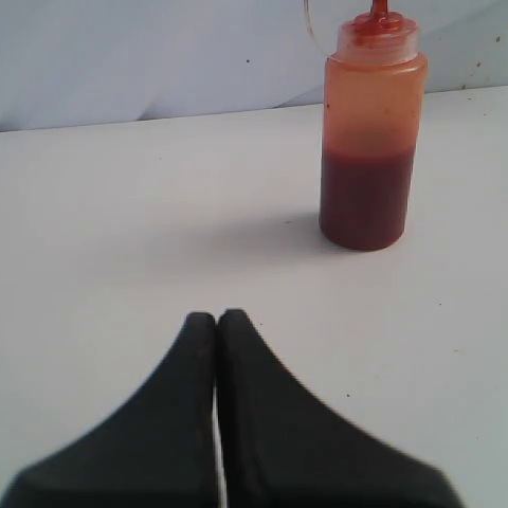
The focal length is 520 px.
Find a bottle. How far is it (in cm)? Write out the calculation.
Position in the image: (373, 137)
Edge pixels: (323, 118), (418, 132)
Apparent size = sqrt((418 - 323)**2 + (132 - 118)**2) = 96 px
Physical size ~ 7.1 cm
Distance from the camera = focal length * physical size / apparent size = 520 * 7.1 / 96 = 38.5 cm
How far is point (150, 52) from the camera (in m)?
0.650
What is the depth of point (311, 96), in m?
0.705
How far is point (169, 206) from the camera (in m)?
0.516
